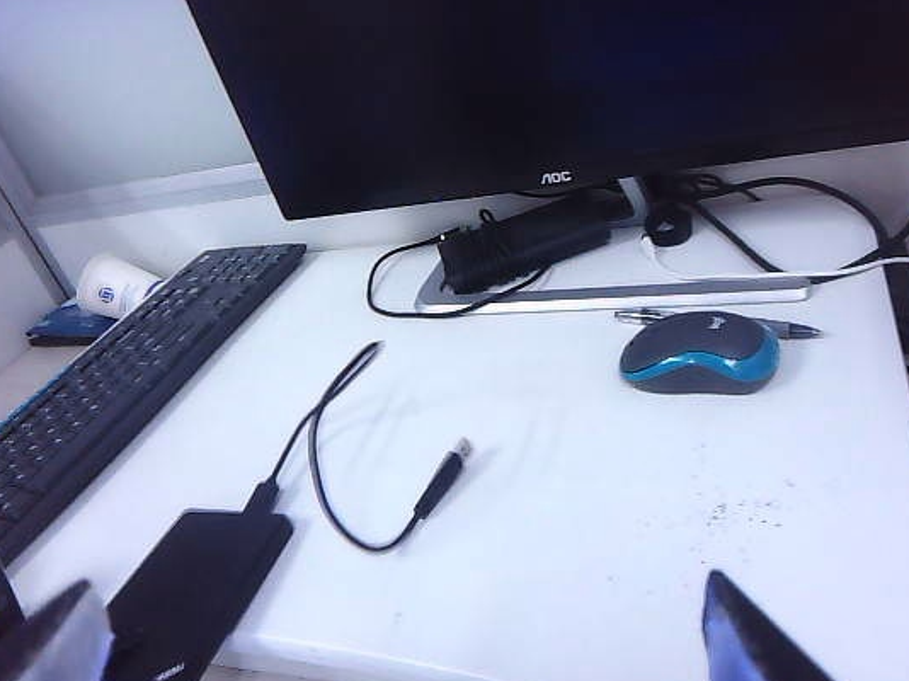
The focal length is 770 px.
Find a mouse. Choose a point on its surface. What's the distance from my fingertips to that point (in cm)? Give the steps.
Where the fingertips would meet: pixel (407, 583), depth: about 9.6 cm
Mouse: pixel (710, 351), depth: about 47.3 cm
Forward = object depth - fingertip depth = 47.3 - 9.6 = 37.7 cm
Right of the fingertips: about 15.0 cm
Down from the fingertips: about 0.5 cm
Distance = sqrt(forward^2 + right^2 + down^2) = sqrt(37.7^2 + 15.0^2 + 0.5^2) = 40.6 cm
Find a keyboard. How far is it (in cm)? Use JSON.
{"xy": [5, 489], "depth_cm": 58.9}
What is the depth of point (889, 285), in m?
0.538
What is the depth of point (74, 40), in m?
0.867
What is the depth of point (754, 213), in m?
0.653
